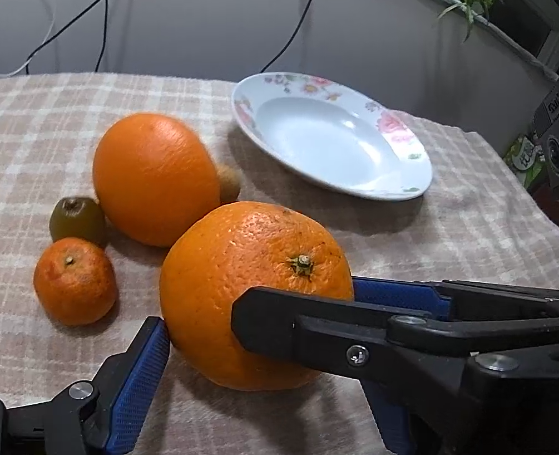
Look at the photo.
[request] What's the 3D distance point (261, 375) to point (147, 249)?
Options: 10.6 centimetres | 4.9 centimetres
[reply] 10.6 centimetres
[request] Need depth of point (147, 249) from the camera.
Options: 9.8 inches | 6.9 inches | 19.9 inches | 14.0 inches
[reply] 6.9 inches
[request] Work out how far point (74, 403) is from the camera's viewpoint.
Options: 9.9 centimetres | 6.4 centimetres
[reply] 6.4 centimetres
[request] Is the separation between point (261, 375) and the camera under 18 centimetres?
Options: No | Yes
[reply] Yes
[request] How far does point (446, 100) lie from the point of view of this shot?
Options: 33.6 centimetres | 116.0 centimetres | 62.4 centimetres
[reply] 62.4 centimetres
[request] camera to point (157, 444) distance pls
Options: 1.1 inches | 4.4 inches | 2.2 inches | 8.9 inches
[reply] 4.4 inches
